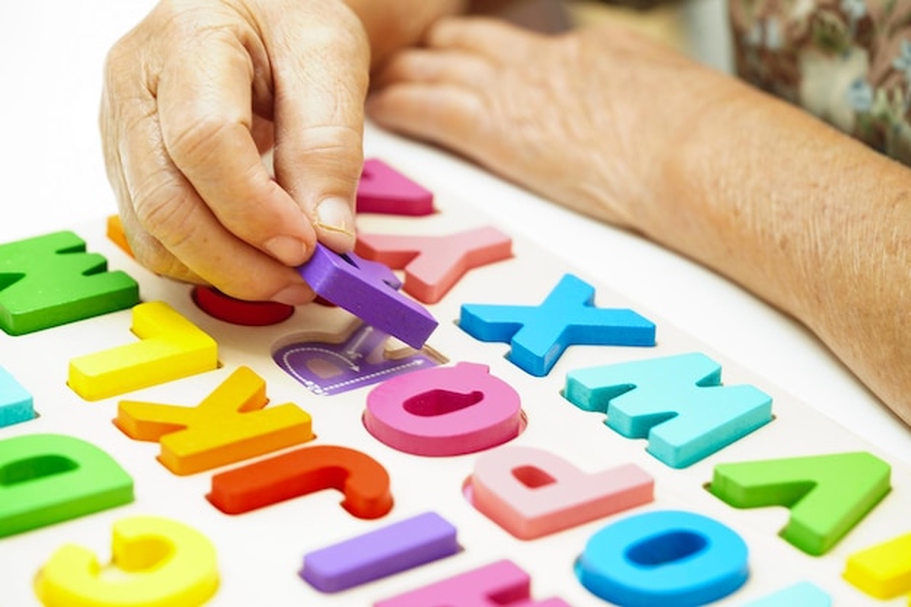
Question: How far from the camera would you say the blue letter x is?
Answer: 527 mm.

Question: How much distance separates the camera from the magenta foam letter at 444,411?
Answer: 506 mm.

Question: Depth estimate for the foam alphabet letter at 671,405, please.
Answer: 498 mm.

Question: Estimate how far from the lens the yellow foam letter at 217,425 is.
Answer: 476 mm.

